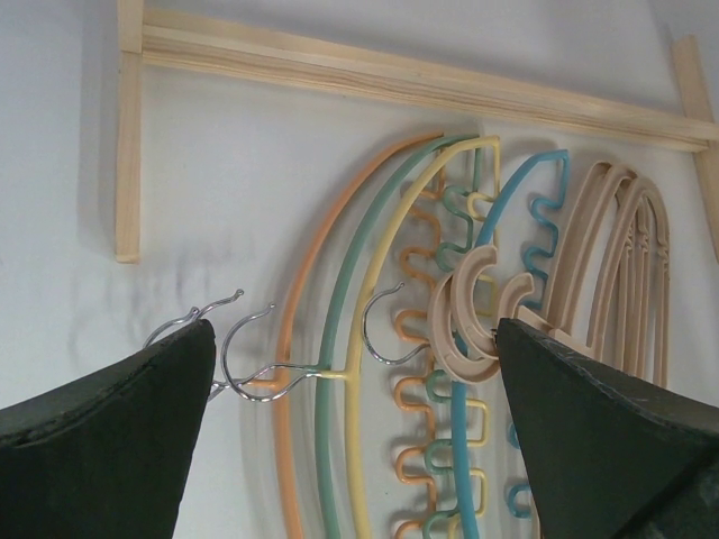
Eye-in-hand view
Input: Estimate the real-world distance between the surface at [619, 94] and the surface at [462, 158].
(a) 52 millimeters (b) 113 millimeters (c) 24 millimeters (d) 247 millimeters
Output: d
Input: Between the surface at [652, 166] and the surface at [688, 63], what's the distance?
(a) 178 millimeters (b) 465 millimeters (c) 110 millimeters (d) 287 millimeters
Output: a
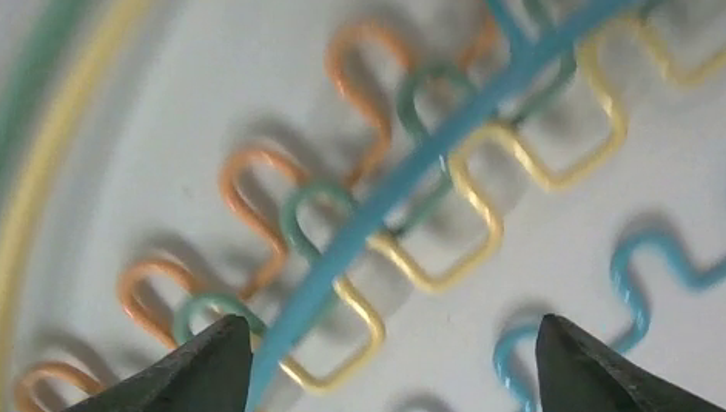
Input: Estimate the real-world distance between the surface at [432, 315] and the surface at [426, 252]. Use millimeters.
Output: 21 millimeters
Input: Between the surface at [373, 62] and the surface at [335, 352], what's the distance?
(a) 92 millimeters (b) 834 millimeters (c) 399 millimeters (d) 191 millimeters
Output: a
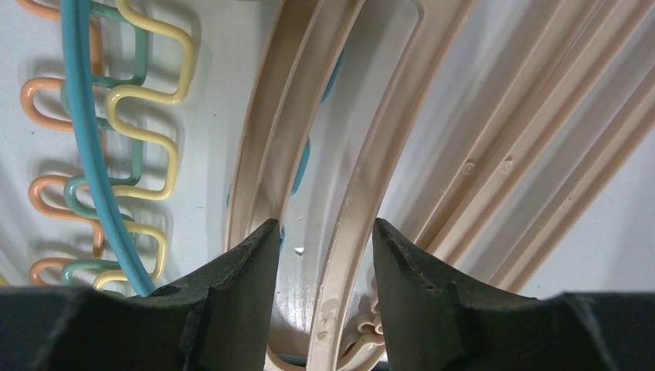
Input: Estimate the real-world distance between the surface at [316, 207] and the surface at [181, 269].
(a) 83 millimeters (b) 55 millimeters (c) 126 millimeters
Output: a
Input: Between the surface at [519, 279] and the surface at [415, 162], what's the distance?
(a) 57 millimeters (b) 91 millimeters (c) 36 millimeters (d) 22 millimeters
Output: b
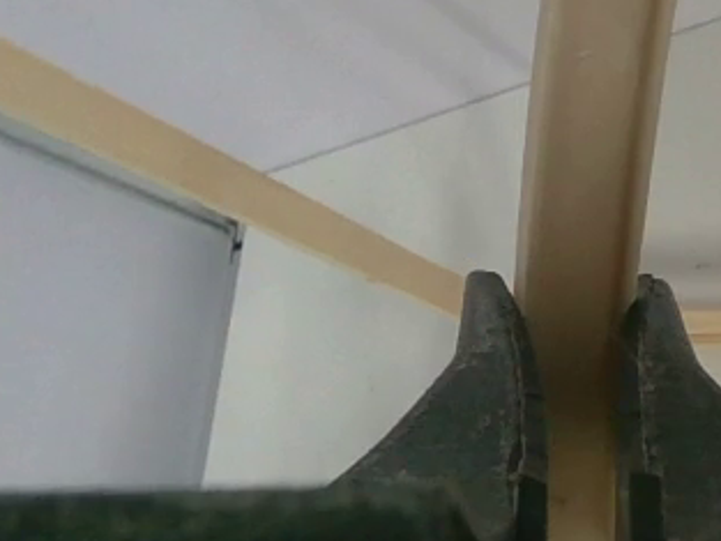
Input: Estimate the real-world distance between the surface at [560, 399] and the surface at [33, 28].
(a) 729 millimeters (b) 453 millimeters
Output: a
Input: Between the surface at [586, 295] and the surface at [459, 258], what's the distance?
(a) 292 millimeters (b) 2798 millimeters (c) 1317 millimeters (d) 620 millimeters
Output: d
